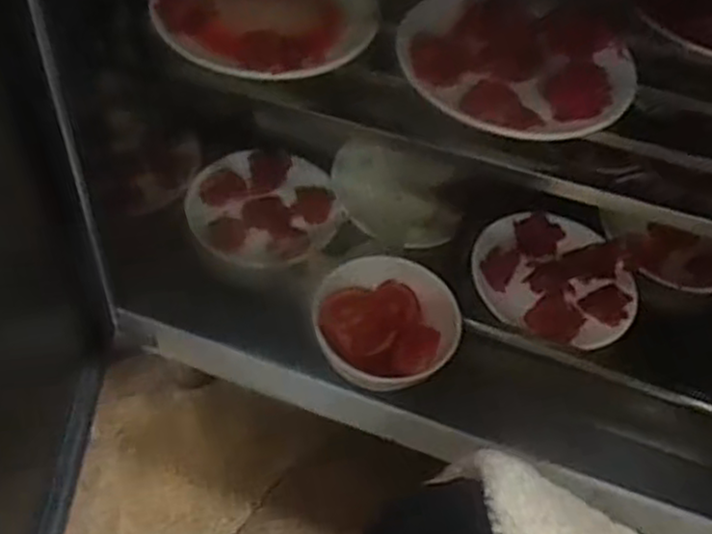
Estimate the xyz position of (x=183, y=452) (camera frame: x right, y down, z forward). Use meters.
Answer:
(-0.214, 0.230, 0.930)

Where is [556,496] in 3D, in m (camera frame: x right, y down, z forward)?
(0.136, 0.157, 0.527)

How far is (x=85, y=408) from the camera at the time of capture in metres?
0.676

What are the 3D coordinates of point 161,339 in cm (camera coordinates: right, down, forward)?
(-20.3, 7.6, 77.8)

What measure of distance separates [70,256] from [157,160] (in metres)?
0.290

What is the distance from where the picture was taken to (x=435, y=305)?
726 mm

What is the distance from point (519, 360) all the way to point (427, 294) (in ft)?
0.419

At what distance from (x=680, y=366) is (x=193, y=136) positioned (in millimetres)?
594

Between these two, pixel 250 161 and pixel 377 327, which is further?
pixel 250 161

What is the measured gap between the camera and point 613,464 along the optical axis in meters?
0.753

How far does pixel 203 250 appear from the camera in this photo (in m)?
0.793

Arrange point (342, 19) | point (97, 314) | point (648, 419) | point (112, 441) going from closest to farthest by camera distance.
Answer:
1. point (342, 19)
2. point (97, 314)
3. point (648, 419)
4. point (112, 441)

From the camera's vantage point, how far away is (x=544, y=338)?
778mm

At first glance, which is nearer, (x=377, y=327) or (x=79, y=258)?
(x=79, y=258)

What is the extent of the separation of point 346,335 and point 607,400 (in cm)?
27.1

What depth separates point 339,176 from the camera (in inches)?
34.94

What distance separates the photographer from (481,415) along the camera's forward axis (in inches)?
30.52

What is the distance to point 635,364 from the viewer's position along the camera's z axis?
2.538ft

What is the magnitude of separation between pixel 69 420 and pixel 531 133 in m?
0.454

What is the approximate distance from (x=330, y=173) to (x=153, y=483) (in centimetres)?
40.7

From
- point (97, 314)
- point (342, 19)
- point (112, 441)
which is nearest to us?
point (342, 19)

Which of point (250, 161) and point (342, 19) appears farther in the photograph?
point (250, 161)

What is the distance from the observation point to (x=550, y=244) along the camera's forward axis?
0.852 m
